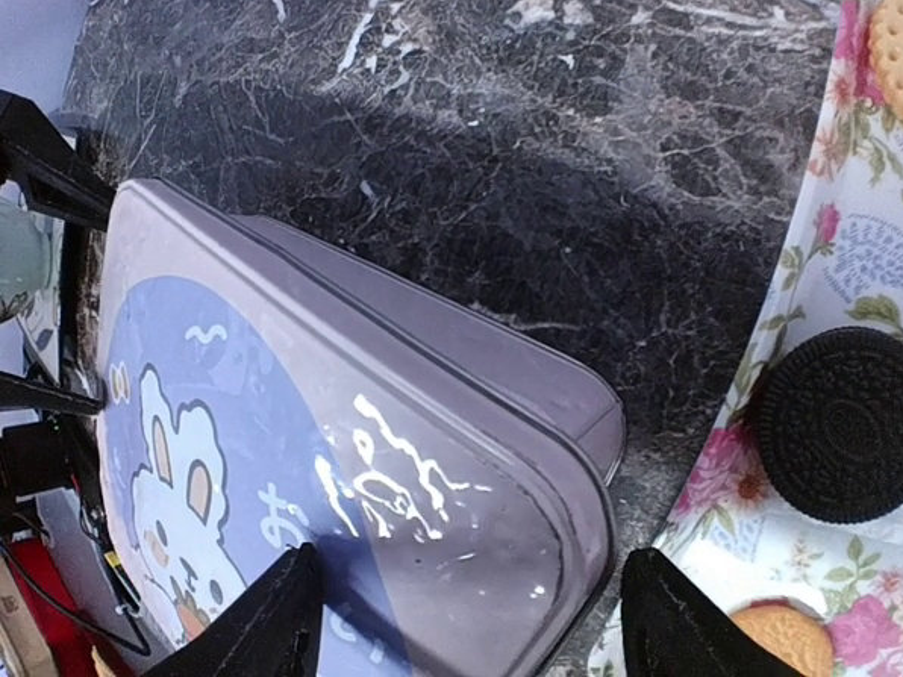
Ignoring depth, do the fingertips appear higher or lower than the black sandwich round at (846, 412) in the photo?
lower
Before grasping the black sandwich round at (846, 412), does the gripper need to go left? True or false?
false
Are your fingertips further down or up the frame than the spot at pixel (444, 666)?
up
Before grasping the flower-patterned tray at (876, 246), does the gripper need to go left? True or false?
false
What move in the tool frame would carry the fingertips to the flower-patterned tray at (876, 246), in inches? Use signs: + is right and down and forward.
[3.8, -2.4, 1.3]
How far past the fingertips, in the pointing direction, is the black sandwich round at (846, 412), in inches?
0.5
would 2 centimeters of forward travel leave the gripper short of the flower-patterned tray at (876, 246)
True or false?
true
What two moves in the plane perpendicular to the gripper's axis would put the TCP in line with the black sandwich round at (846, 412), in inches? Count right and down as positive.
[3.3, -1.1]
